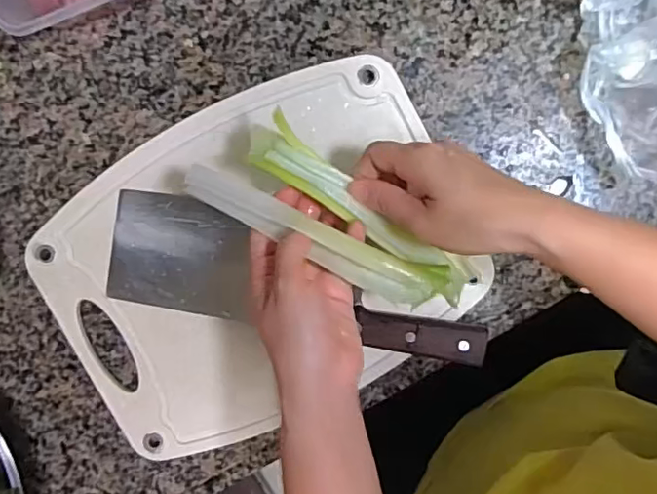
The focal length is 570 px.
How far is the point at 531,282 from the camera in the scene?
47.8 centimetres

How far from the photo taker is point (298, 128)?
1.508ft

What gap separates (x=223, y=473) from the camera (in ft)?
1.651

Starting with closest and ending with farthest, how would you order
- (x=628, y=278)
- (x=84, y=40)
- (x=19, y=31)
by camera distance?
(x=628, y=278), (x=19, y=31), (x=84, y=40)

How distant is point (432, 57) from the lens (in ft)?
1.511

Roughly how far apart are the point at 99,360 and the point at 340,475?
256 millimetres

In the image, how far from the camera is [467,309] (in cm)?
47.1

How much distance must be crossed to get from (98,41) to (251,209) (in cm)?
21.0

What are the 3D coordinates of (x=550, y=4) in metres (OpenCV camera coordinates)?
(0.177, -0.194, 0.455)

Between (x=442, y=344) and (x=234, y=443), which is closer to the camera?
(x=442, y=344)

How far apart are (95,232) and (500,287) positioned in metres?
0.343

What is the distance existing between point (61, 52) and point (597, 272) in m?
0.435

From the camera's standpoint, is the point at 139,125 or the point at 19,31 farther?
the point at 139,125

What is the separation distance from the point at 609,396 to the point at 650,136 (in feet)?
0.682

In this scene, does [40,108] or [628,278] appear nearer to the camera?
[628,278]

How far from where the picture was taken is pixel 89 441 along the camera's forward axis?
19.94 inches

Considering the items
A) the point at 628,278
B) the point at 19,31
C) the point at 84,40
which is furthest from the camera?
the point at 84,40

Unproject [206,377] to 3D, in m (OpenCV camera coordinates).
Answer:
(-0.105, 0.112, 0.489)

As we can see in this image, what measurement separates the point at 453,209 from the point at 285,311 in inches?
4.73

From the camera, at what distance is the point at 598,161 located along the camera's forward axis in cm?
46.6

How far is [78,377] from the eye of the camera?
0.497 m

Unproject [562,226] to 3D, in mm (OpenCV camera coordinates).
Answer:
(137, -12, 333)

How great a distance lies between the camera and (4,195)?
48.1 cm
